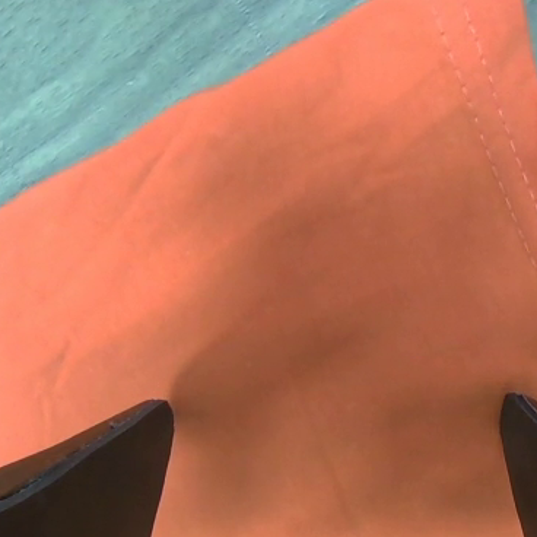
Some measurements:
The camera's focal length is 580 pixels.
If we only count the gripper's forward direction, how far is the cloth at (340, 251) from the fingertips?
1) 30 millimeters 2) 62 millimeters
Answer: 1)
Where is the cloth at (340, 251) left-right relative to the gripper fingers, and how far in millimeters?
Answer: right by 2 millimeters
